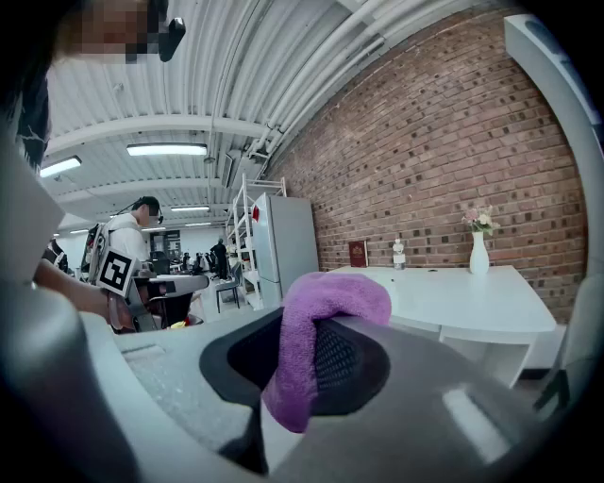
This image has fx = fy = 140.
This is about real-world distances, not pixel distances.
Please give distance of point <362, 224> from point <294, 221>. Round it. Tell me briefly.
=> About 66 cm apart.
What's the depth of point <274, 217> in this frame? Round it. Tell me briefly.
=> Maybe 132 cm.
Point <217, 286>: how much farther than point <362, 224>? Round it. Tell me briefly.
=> About 105 cm.
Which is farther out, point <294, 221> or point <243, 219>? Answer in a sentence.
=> Point <243, 219> sits farther back.
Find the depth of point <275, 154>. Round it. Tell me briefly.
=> Roughly 236 cm.
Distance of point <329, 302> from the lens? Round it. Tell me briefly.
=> 9 cm or so.
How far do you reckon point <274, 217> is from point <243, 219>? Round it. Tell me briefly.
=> About 72 cm.
